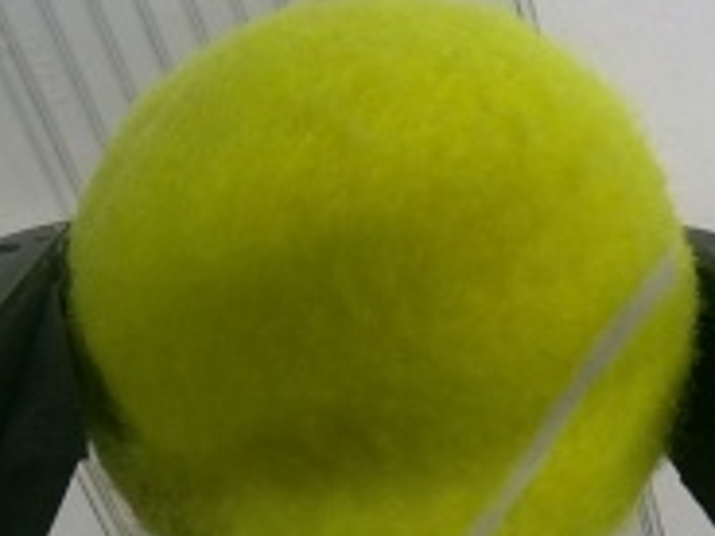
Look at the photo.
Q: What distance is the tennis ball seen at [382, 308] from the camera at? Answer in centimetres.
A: 6.4 cm.
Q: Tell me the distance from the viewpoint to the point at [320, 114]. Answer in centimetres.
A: 6.6 cm.
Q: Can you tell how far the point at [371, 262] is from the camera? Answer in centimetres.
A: 6.3 cm.
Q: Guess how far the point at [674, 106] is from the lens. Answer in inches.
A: 8.9 in.
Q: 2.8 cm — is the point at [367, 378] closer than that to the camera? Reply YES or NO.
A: NO.
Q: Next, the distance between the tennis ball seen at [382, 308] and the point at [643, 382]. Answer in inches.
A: 0.9 in.
